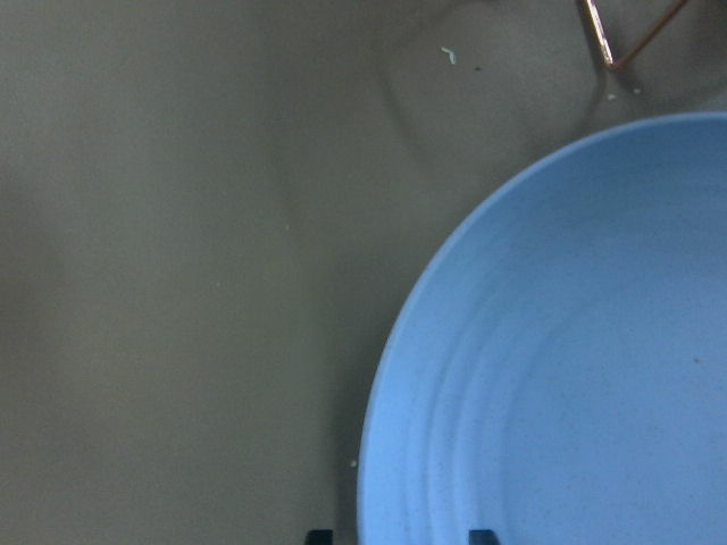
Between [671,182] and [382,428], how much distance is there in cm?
12.5

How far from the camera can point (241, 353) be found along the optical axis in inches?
6.88

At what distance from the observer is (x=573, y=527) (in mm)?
164

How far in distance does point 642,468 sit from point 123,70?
0.224 meters

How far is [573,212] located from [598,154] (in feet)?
0.064

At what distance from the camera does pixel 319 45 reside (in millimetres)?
196

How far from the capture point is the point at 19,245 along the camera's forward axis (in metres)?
0.179

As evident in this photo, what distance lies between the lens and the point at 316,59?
0.639ft

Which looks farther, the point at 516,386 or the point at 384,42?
the point at 384,42

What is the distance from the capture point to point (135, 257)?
0.588 feet

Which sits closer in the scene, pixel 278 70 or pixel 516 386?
pixel 516 386

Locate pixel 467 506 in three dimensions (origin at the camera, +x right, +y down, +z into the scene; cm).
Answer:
(3.2, 7.1, 16.2)

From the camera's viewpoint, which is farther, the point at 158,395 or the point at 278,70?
the point at 278,70

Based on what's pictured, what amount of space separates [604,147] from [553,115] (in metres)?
0.035

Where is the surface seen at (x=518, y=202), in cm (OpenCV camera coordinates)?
(4.8, -2.3, 16.4)

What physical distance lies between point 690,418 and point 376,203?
0.126 m

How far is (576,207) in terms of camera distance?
0.565 ft

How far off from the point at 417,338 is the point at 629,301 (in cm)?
7.7

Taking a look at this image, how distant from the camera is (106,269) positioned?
0.178 metres

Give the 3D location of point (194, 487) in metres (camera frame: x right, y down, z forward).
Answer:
(-0.053, 0.067, 0.167)

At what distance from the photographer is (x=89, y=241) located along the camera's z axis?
180mm
